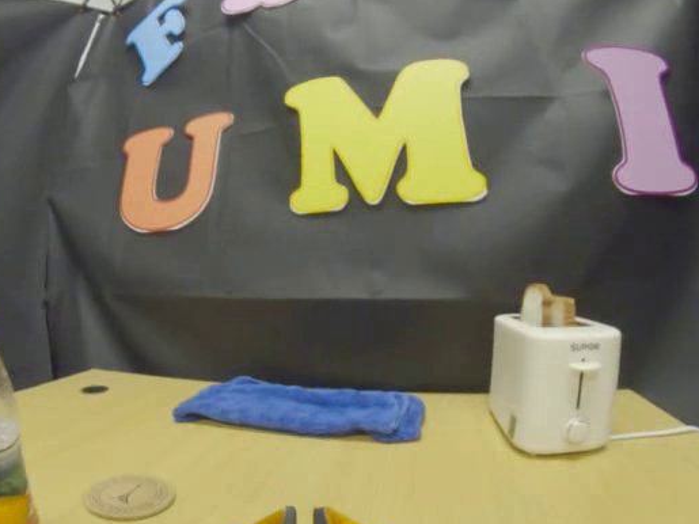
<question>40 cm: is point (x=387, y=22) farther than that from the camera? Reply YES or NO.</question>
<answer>YES</answer>
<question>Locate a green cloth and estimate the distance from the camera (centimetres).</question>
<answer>No green cloth in view, so I can't say.</answer>
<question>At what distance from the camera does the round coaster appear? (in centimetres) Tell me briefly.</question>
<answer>The depth is 31.7 cm.</answer>
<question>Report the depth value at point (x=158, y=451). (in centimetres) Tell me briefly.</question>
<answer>That's 44.9 cm.</answer>
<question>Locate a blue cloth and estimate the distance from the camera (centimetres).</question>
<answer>(x=301, y=412), 56.8 cm</answer>
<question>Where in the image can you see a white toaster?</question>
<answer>(x=557, y=397)</answer>
